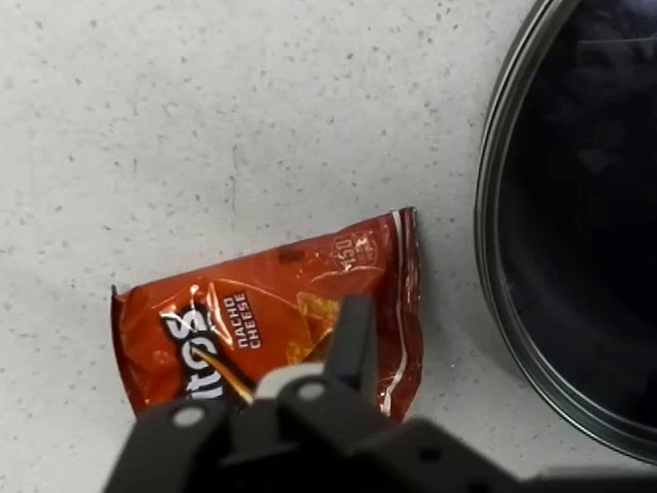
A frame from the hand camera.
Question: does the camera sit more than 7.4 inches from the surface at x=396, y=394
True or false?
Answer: True.

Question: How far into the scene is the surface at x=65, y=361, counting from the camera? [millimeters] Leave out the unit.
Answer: 371

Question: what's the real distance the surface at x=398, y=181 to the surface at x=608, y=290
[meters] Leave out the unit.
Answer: 0.118

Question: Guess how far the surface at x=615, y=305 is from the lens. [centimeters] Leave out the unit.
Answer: 33.3

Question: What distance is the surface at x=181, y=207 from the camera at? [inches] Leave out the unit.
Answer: 13.0

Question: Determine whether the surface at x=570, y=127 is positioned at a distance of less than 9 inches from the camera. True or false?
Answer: False.

